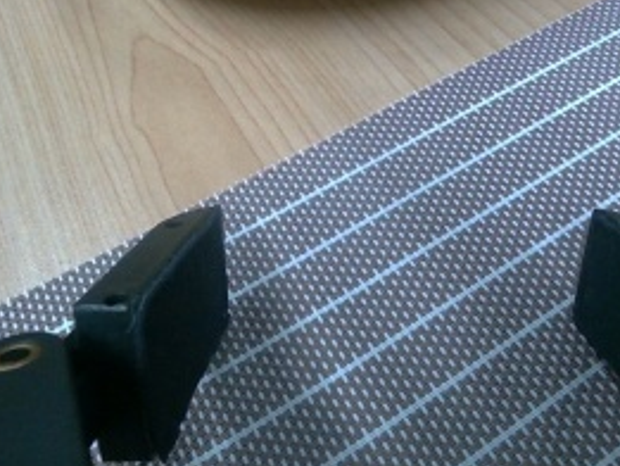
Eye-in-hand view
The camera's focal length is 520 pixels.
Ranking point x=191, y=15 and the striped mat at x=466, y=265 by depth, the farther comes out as point x=191, y=15.
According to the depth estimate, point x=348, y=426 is 9.6 centimeters from the camera.
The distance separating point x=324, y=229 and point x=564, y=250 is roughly 5.2 centimeters.
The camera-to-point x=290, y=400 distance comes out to 10.0 centimeters.
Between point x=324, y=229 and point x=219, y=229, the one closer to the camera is point x=219, y=229.
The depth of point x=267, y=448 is 9.6 centimeters.
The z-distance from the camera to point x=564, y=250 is 10.7 centimeters.
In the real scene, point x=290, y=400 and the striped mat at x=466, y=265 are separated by 4.5 centimeters, point to point.
